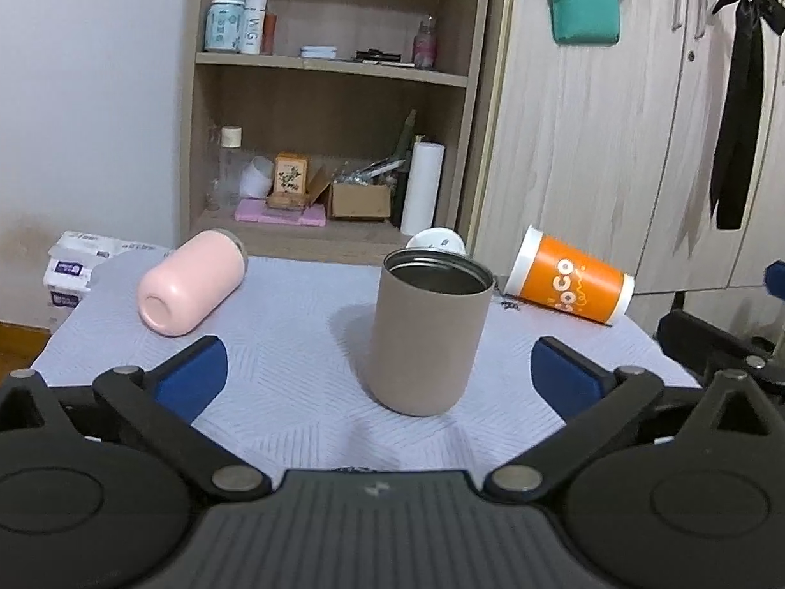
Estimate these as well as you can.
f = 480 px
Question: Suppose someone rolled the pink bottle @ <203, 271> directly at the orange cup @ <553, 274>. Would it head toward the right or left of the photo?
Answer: Right

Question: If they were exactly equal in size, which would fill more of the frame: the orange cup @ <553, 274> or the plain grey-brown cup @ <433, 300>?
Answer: The plain grey-brown cup

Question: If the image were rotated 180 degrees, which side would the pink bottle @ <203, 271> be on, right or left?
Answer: Right

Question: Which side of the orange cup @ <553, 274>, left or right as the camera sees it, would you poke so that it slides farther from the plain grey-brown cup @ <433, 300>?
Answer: Left

